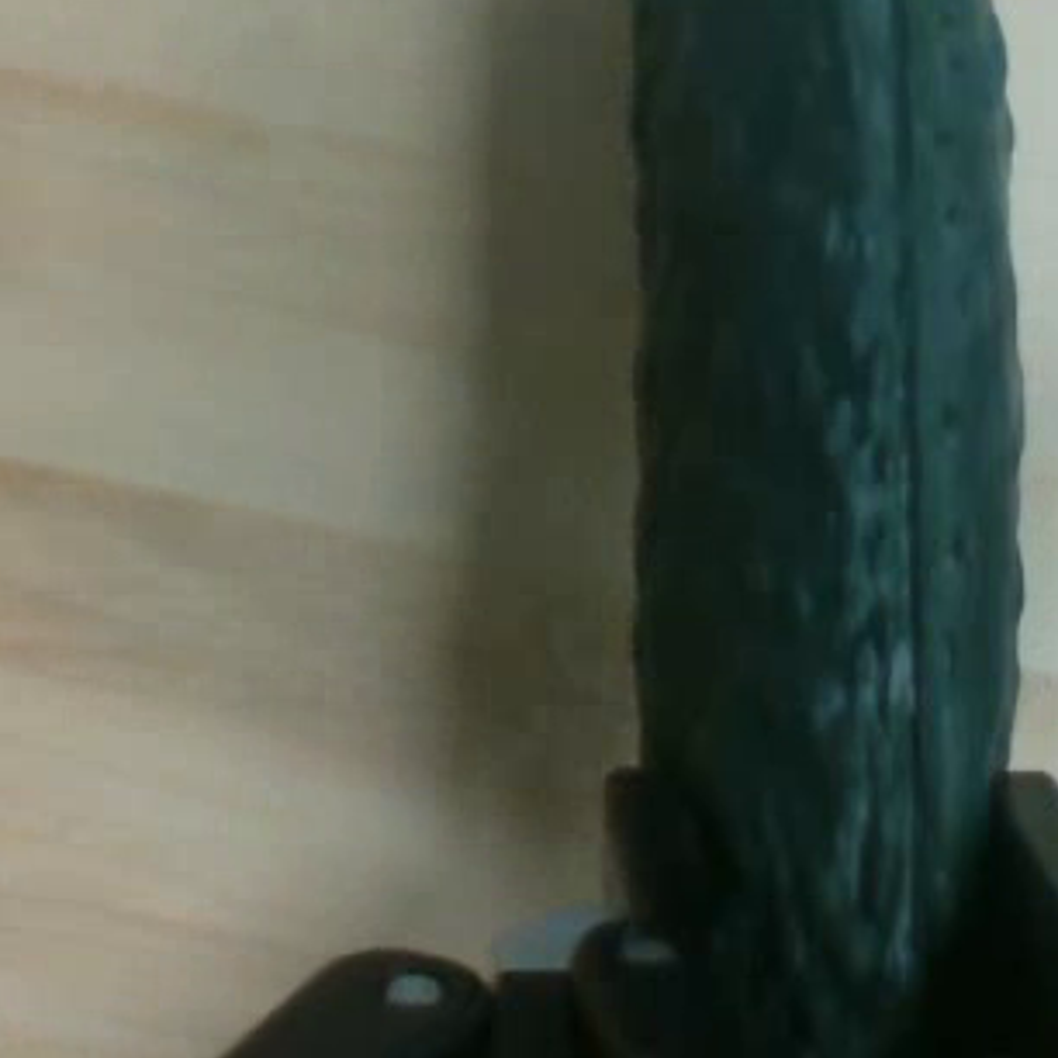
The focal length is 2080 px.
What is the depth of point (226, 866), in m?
0.23
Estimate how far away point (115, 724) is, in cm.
23.4
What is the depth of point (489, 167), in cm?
24.7
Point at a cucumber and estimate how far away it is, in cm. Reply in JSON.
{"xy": [821, 371], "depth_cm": 16.3}
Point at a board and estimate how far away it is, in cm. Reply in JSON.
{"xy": [219, 371], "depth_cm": 24.1}
